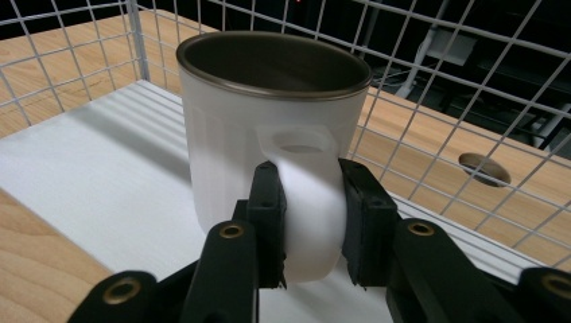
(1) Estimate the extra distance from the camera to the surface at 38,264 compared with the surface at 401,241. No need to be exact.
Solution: 102mm
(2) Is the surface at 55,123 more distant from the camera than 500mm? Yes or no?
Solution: no
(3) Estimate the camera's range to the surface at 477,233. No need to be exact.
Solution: 211mm
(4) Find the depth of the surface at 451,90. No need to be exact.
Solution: 1658mm
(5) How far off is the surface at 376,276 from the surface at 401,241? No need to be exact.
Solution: 17mm
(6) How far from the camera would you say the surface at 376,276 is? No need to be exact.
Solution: 78mm
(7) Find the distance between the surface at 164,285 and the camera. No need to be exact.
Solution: 63mm
